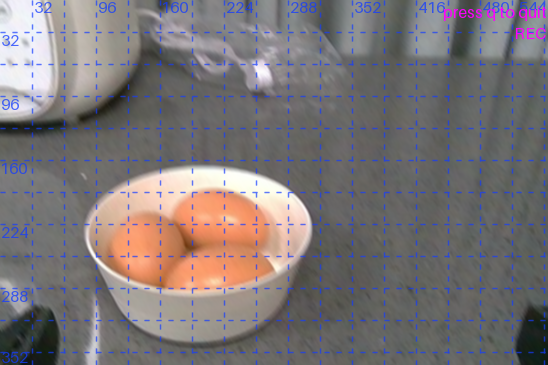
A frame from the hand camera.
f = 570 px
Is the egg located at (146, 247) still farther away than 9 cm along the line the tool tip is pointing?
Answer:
Yes.
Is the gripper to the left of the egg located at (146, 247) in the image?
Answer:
No.
